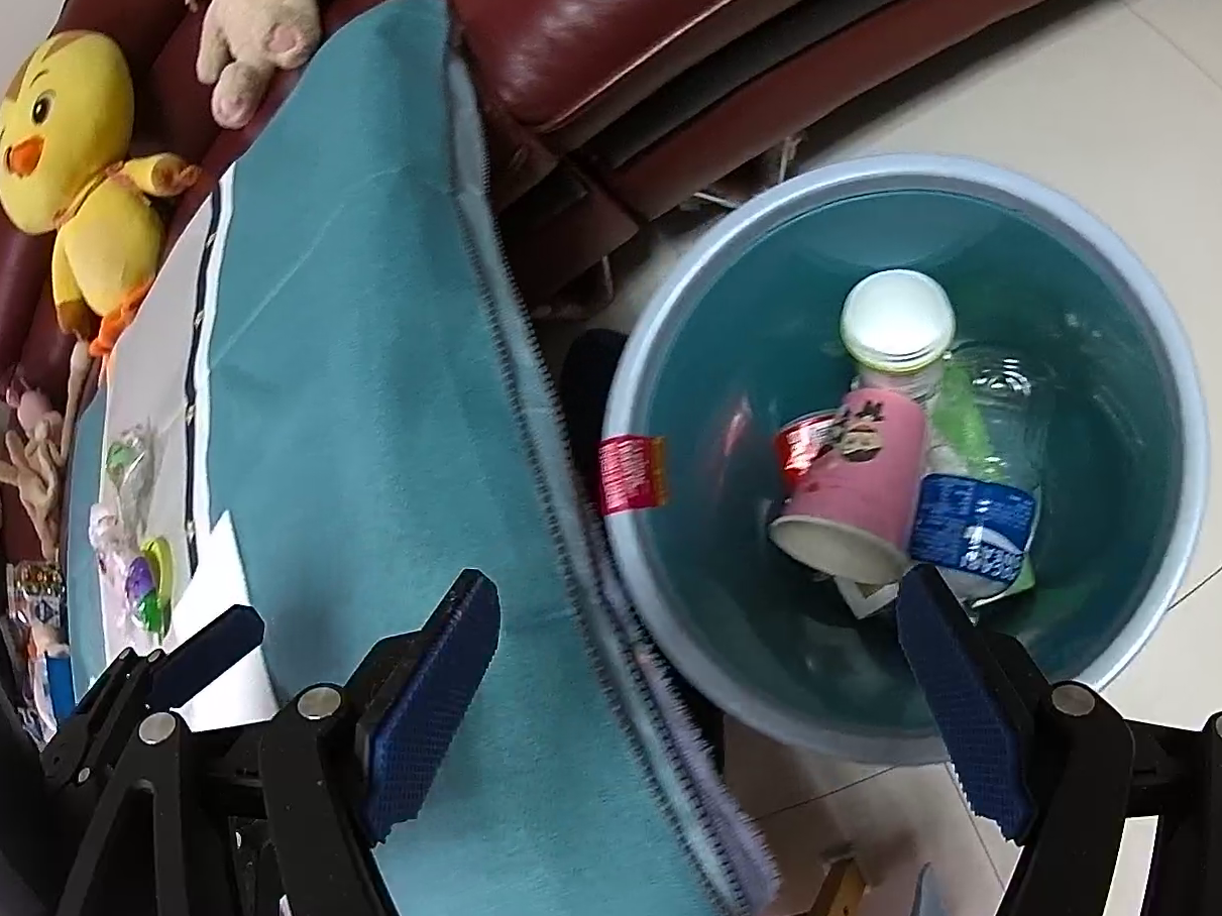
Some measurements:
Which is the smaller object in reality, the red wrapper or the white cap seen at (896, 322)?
the red wrapper

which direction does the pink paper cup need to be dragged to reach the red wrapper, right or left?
left

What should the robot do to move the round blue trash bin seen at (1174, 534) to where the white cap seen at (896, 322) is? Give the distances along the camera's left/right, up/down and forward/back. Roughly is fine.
left: 0.07m, then up: 0.09m, then forward: 0.12m

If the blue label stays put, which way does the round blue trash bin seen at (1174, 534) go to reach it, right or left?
left

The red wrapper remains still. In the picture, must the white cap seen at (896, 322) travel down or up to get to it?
down

